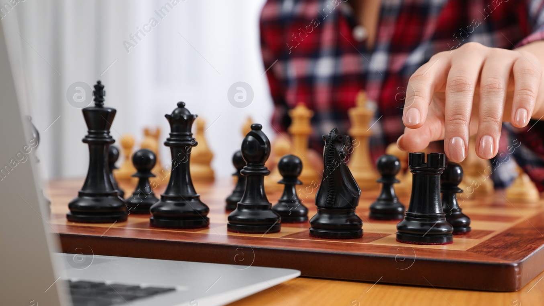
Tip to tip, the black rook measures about 54 millimetres.
